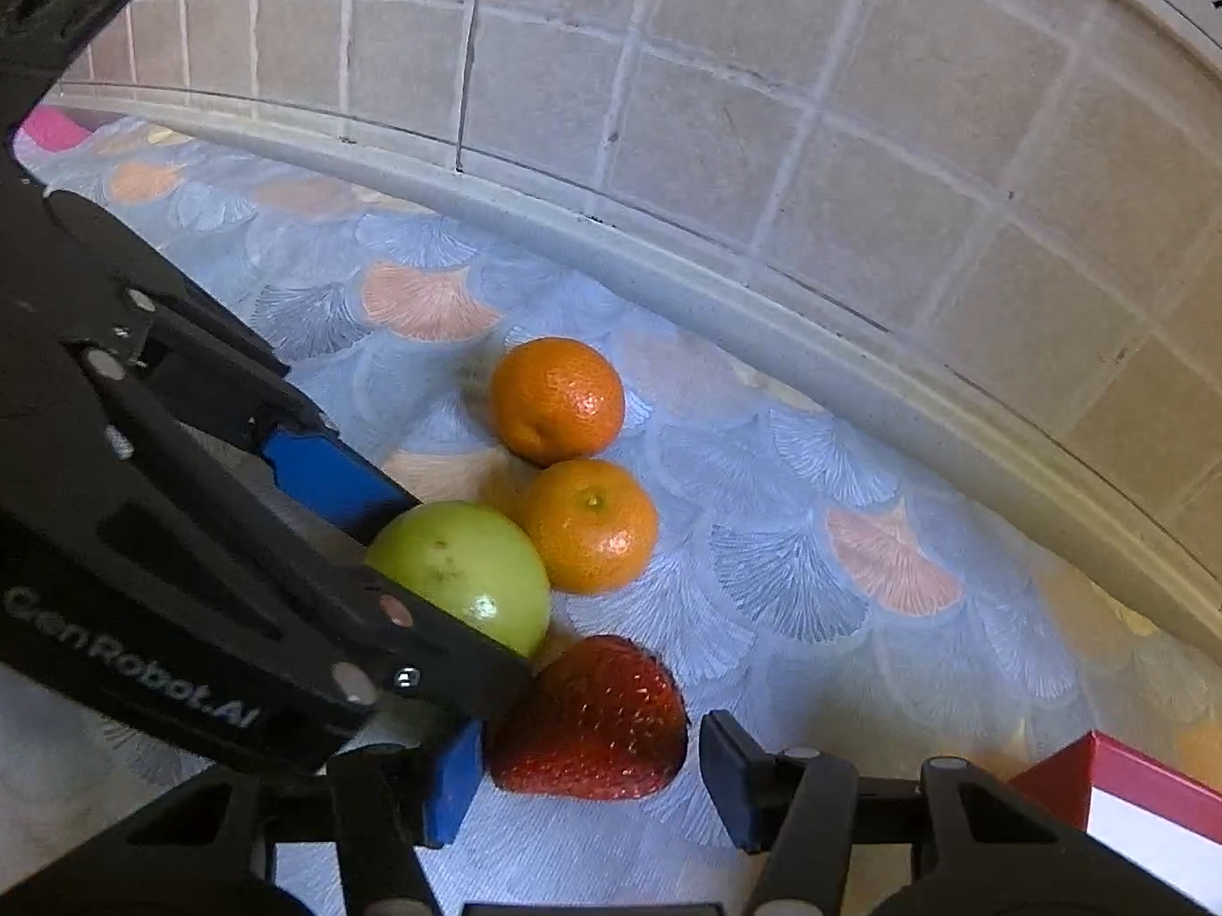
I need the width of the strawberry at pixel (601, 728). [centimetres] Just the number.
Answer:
3.5
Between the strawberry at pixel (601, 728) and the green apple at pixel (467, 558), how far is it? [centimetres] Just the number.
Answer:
4.6
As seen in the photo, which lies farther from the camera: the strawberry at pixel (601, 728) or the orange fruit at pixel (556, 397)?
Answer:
orange fruit
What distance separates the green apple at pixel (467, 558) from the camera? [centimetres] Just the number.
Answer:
13.8
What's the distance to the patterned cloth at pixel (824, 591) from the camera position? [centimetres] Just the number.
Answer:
20.3
